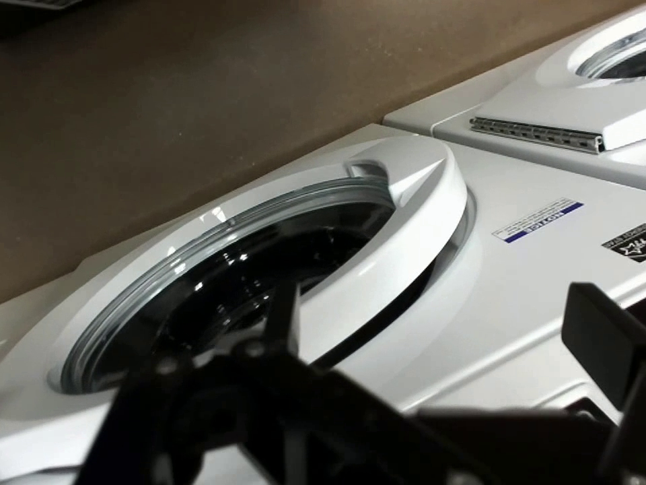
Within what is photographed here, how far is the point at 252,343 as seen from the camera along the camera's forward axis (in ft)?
0.385

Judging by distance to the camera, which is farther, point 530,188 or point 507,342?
point 530,188

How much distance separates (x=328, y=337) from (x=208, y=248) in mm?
318

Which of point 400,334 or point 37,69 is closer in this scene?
point 400,334

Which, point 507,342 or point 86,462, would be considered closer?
point 86,462

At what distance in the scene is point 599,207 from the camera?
0.390 meters

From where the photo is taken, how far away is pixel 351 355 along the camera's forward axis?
0.359m

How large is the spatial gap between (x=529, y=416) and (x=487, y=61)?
3.620ft

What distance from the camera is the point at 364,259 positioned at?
371 mm

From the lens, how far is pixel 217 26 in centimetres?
97.7

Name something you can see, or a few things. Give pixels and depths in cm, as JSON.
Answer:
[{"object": "door", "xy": [375, 283], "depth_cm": 36.8}]

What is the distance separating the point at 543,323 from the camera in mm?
304

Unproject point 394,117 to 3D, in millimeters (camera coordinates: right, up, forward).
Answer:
(140, 243, 957)

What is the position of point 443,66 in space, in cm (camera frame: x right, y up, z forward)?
(25.9, 37.7, 105.1)

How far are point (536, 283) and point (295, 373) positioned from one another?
0.285 meters

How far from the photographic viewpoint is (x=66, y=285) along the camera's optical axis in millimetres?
914

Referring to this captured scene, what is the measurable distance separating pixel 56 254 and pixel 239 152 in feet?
1.426

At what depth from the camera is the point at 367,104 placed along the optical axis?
1.044 m
